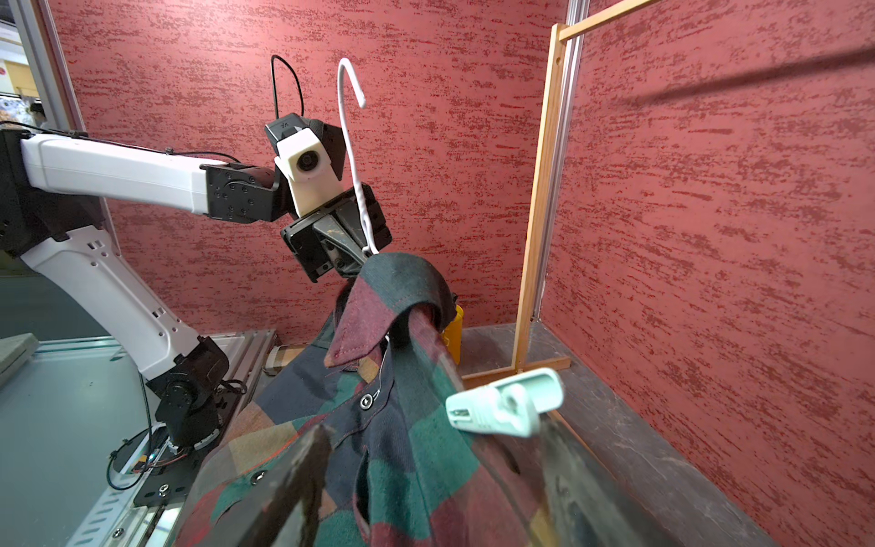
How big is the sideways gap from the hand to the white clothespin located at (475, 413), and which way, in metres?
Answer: 0.016 metres to the right or so.
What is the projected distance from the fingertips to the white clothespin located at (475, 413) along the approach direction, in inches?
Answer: 0.8 inches.
